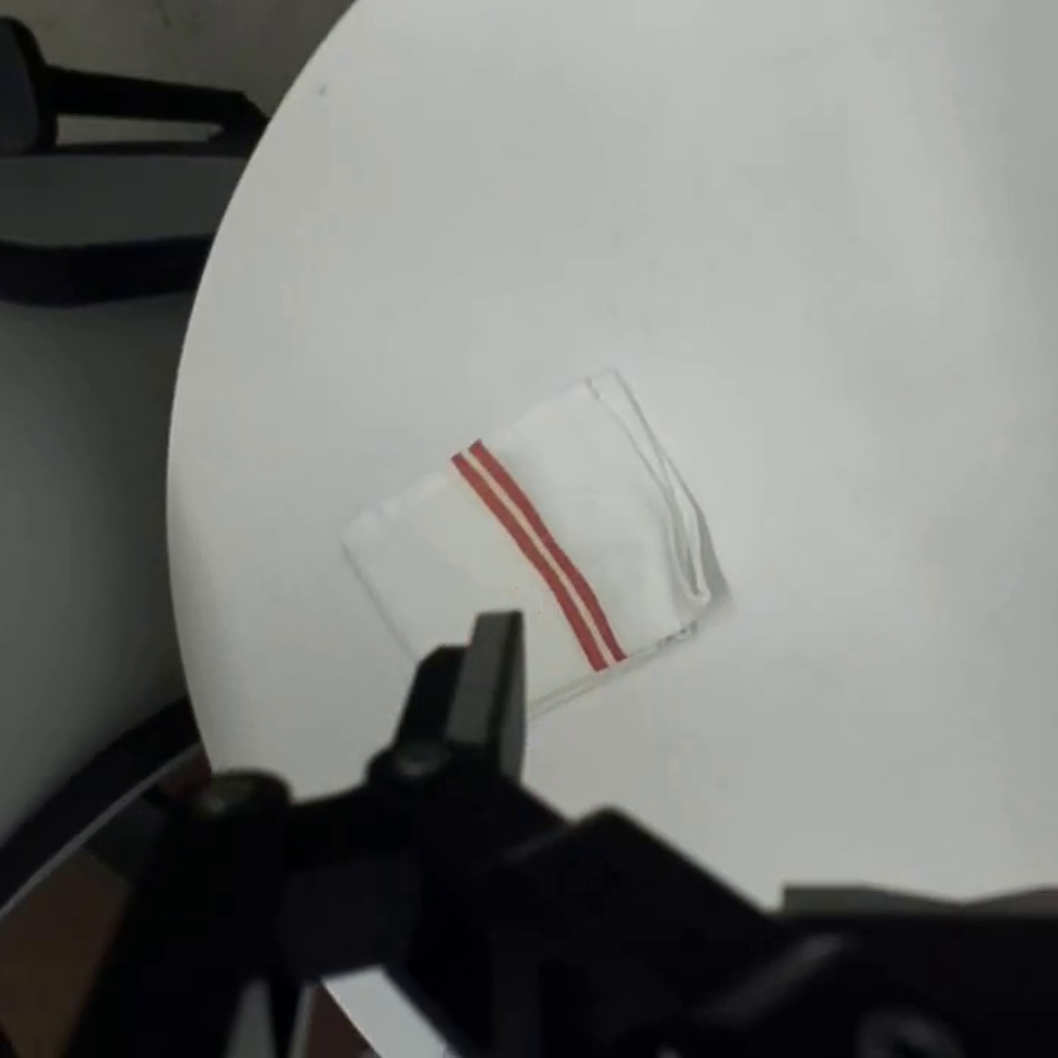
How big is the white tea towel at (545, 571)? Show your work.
True span ~ 14.3 cm
Edge pixels: (472, 444), (603, 671)
Span in pixels = sqrt((603 - 472)**2 + (671 - 444)**2) = 262 px
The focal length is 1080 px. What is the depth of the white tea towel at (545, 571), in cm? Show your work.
Distance from the camera = focal length * true span / span in pixels = 1080 * 14.3 / 262 = 58.9 cm
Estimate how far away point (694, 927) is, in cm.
8.5
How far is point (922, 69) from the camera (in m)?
0.461
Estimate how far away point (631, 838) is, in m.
0.096
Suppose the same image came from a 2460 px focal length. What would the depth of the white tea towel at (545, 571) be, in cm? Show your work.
Distance from the camera = focal length * true span / span in pixels = 2460 * 14.3 / 262 = 134.3 cm
